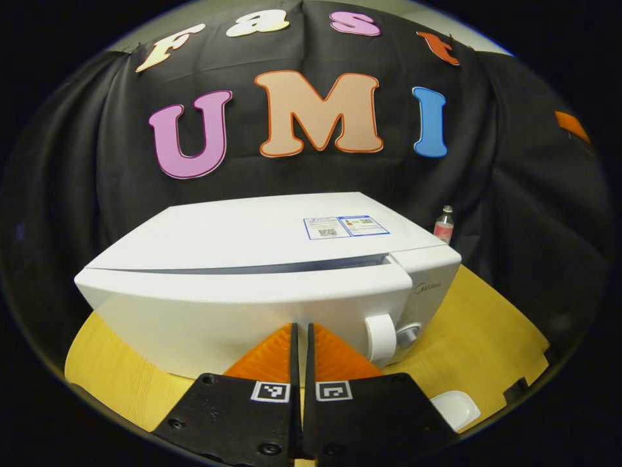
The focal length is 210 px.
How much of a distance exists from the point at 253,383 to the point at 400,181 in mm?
642

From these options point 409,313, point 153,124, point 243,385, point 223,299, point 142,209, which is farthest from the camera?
point 142,209

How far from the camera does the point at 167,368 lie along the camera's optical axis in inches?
6.98

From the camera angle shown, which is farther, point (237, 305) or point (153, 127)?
point (153, 127)

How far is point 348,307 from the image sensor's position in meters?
0.131

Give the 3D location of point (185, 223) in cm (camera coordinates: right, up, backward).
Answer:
(-16.1, 1.6, -23.2)

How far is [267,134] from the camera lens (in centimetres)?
49.2

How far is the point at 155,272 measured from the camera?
13.4 centimetres

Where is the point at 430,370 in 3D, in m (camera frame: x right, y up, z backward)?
(0.199, -0.250, -0.222)

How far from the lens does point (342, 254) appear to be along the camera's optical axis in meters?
0.156

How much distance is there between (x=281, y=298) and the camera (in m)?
0.122

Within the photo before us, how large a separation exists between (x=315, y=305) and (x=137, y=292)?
137 millimetres

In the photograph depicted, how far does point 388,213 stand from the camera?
246mm

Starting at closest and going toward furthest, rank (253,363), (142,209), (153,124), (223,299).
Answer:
(253,363)
(223,299)
(153,124)
(142,209)

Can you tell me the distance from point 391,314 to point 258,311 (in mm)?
100

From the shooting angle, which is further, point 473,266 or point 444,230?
point 473,266

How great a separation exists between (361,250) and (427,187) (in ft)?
1.809

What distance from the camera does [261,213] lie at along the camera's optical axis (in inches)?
9.95

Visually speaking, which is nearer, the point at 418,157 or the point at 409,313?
the point at 409,313

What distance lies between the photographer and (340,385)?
0.212ft

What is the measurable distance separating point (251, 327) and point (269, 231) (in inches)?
4.09

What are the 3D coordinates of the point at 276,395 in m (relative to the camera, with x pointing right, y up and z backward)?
(-0.013, -0.073, -0.058)

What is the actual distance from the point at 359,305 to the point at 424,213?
1.935 ft
